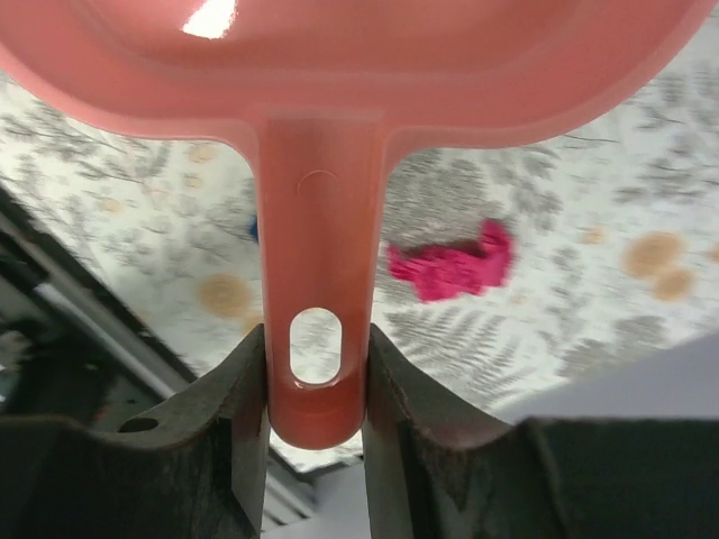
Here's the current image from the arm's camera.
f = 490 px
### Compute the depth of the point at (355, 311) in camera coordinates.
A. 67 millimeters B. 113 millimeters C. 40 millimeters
B

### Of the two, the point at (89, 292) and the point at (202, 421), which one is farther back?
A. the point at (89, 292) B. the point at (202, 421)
A

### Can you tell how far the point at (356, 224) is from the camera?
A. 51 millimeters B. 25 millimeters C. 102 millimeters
C

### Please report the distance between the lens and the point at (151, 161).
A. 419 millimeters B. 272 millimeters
B

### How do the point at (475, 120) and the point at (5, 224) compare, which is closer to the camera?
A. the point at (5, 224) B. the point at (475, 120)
B

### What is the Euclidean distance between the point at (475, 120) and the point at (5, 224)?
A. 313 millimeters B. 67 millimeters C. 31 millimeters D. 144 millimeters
A

